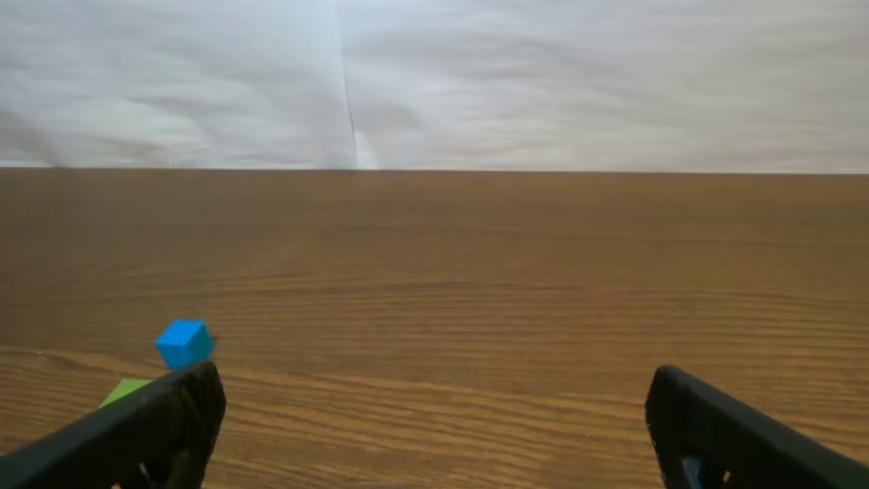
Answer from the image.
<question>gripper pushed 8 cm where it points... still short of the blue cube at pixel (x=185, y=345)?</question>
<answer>yes</answer>
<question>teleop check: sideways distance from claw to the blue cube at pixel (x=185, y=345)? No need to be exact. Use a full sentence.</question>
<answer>The lateral move that lines the hand up with the blue cube at pixel (x=185, y=345) is 19 cm left.</answer>
